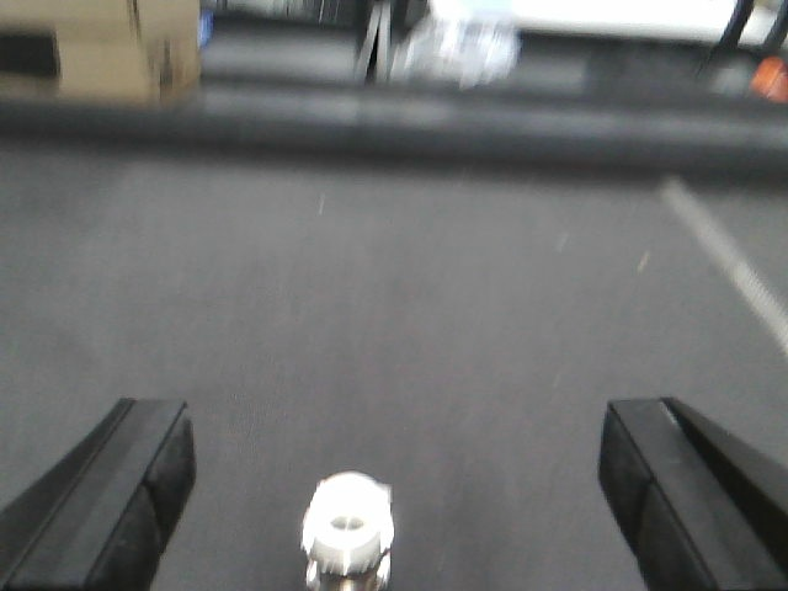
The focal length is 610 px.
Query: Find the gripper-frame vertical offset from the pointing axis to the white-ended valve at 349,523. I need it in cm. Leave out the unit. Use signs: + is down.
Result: 17.3
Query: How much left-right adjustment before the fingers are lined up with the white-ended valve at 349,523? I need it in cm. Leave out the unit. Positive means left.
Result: 2.2
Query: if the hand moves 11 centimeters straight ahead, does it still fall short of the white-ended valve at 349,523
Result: yes
